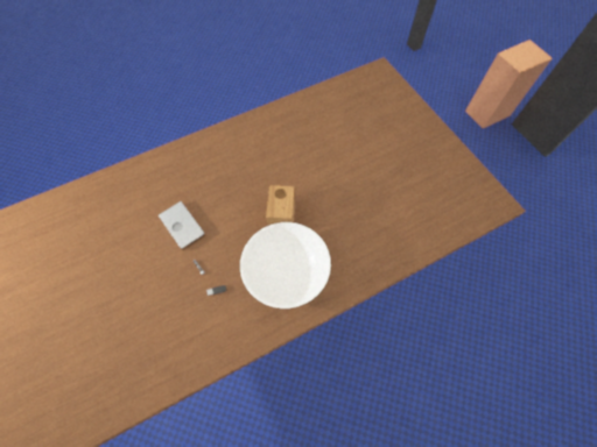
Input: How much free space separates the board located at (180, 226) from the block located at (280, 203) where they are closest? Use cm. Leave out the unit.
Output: 15.8
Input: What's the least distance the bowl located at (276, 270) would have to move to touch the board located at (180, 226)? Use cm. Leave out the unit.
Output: 13.3
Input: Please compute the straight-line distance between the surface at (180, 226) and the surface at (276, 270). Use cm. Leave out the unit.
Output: 27.3
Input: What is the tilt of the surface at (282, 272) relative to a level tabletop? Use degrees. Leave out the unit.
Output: 0
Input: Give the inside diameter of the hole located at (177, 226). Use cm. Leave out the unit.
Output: 2.8
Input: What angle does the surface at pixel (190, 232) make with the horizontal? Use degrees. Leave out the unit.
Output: 1
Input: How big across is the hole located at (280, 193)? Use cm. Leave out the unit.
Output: 3.0
